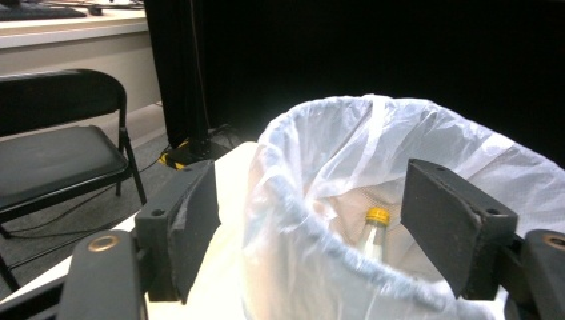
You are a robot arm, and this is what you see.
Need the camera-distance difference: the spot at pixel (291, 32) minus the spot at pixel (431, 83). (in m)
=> about 0.192 m
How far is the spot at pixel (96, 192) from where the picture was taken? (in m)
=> about 1.416 m
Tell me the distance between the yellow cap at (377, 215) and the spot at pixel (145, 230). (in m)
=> about 0.331 m
